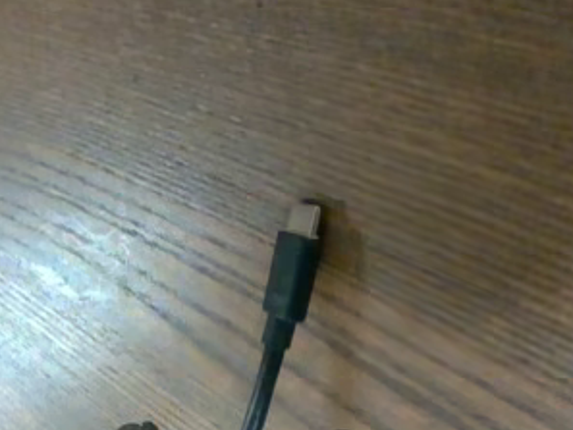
Input: What is the distance between the camera and the point at 12,191? A rough figure will do.
Output: 20 cm
Input: Estimate how far from the lens the point at 224,33 is. A rough figure will do.
Output: 15 cm
Input: Estimate the camera's range to the point at 16,101. A rough figure will do.
Output: 19 cm
Input: whats closer to the camera the point at 330,382 or the point at 506,317
Output: the point at 506,317
Input: If I'm looking through this camera, how far away is the point at 440,328? A rough figure will do.
Output: 13 cm
Input: What depth does the camera see the point at 257,286 at? A rough figure will do.
Output: 15 cm
